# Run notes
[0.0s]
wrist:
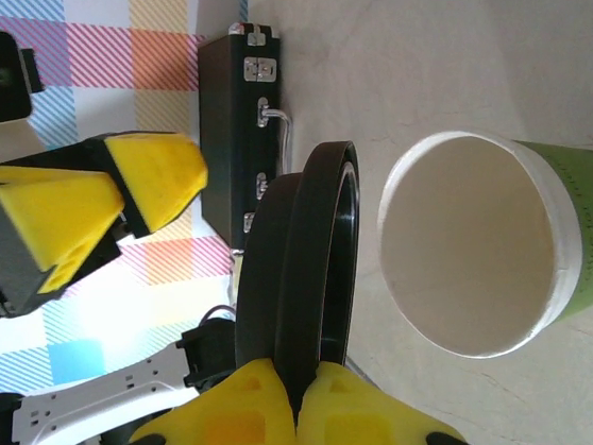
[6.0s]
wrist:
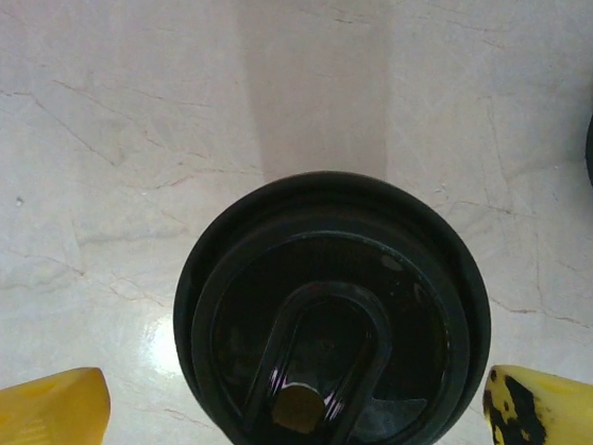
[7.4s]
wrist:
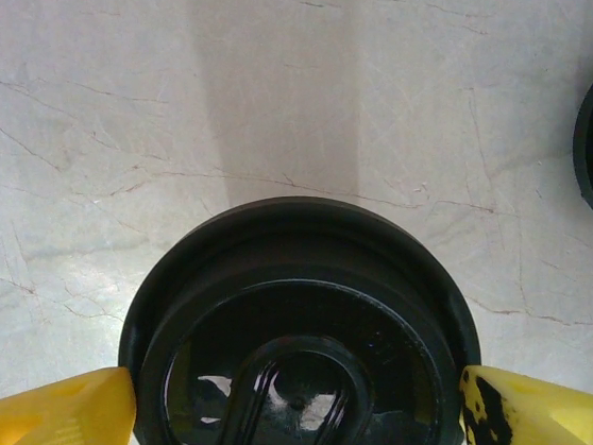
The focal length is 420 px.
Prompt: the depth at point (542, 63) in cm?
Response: 18.9cm.

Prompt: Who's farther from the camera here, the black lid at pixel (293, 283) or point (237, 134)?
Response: Point (237, 134).

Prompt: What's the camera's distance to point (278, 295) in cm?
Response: 8.4cm.

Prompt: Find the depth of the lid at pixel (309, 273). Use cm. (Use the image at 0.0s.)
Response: 8.6cm.

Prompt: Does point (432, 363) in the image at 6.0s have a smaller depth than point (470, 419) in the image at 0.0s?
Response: Yep.

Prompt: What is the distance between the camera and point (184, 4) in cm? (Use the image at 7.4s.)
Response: 18.6cm.

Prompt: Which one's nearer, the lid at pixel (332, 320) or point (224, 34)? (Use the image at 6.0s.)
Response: The lid at pixel (332, 320).

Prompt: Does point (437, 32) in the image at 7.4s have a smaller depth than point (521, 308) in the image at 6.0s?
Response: Yep.

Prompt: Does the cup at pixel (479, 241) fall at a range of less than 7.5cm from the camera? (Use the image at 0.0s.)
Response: Nope.

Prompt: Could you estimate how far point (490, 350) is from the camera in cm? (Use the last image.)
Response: 21.7cm.

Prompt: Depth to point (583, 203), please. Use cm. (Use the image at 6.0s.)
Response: 21.0cm.

